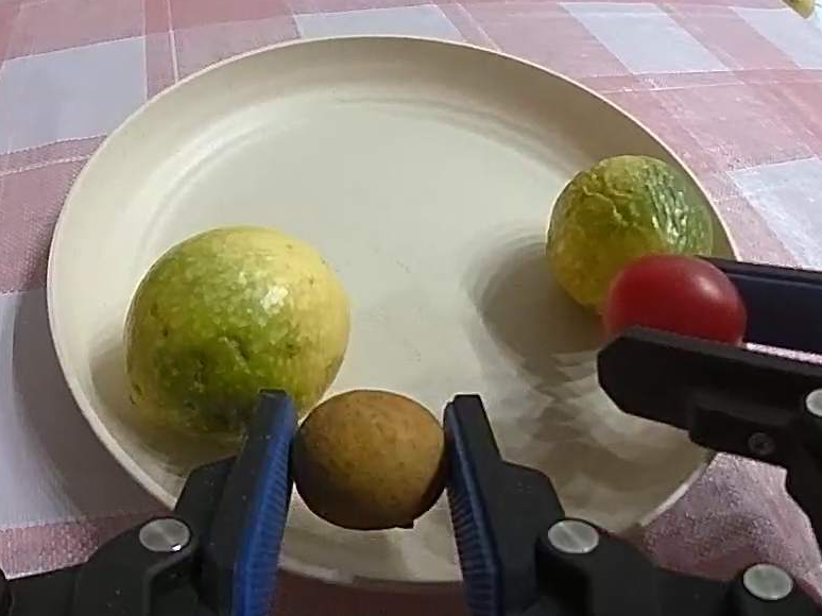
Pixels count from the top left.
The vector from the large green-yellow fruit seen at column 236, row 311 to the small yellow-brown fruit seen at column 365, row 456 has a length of 40 millimetres.
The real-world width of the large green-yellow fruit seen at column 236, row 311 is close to 48 millimetres.
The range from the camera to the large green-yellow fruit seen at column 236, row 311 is 125 millimetres.
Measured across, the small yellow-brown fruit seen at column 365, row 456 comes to 26 millimetres.
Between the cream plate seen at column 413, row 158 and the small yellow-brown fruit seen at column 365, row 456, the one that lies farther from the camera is the cream plate.
